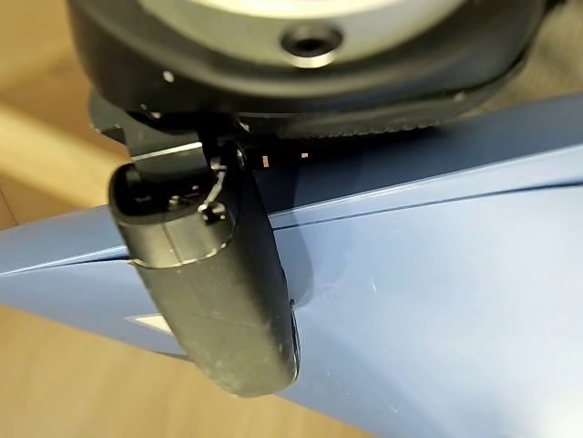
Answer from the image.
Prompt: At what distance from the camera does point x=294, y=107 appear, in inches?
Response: around 2.0 inches

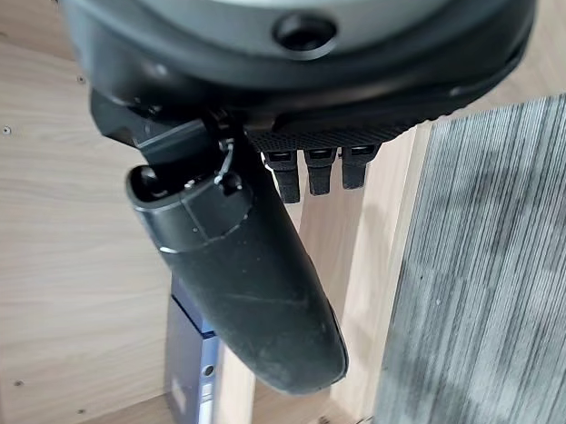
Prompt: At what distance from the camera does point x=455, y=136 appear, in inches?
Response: around 22.2 inches

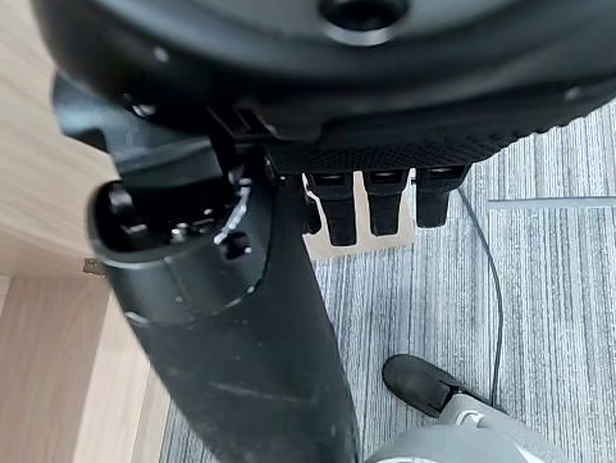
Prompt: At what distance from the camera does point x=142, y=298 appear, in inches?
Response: around 2.5 inches

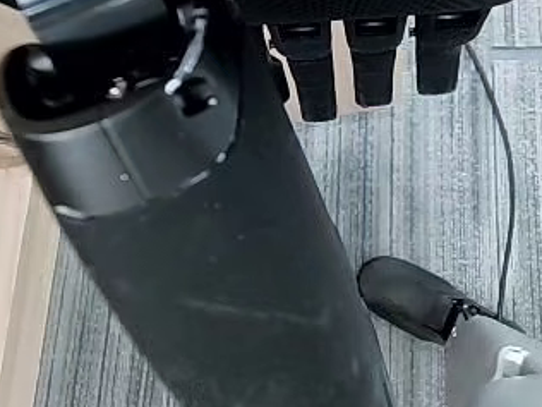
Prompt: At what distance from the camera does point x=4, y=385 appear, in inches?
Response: around 20.7 inches

